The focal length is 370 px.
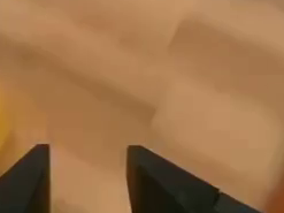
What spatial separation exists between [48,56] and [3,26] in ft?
0.157

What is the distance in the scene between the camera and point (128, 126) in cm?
28.1

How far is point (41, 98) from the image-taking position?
28.6cm

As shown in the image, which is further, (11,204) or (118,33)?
(118,33)

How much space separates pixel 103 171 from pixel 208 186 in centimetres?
20.3

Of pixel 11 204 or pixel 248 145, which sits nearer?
pixel 11 204

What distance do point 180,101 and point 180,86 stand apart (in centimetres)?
1.1

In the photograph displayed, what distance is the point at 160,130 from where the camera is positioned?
27.9 centimetres

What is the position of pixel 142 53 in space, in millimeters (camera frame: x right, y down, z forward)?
(-1, -39, 283)

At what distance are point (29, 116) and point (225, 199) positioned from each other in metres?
0.233

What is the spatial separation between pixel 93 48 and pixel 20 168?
20.9 cm

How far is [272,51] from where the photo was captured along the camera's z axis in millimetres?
277

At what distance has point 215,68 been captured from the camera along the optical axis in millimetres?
279

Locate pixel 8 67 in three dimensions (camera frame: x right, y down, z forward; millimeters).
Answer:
(-108, -32, 289)

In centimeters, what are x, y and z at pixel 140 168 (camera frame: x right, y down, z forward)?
(-0.1, 1.5, 9.3)

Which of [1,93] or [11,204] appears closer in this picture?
[11,204]

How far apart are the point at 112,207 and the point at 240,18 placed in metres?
0.163

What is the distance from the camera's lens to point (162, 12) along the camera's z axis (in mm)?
283

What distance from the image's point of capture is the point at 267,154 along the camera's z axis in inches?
10.81

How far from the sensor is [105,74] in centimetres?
28.4

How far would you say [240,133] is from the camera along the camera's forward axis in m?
0.276
